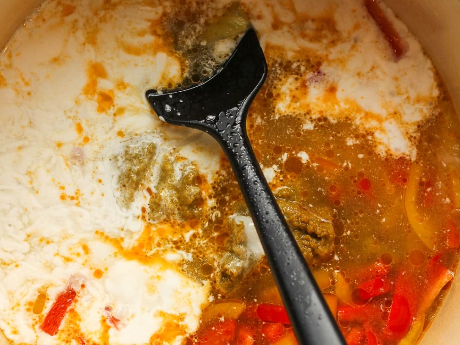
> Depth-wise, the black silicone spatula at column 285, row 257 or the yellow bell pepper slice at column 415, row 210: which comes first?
black silicone spatula
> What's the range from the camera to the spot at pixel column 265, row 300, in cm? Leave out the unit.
44.5
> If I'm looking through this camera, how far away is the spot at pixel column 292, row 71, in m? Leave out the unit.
0.455
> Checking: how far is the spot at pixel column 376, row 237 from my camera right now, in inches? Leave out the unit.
17.8
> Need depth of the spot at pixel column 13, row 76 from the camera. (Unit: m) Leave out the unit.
0.455
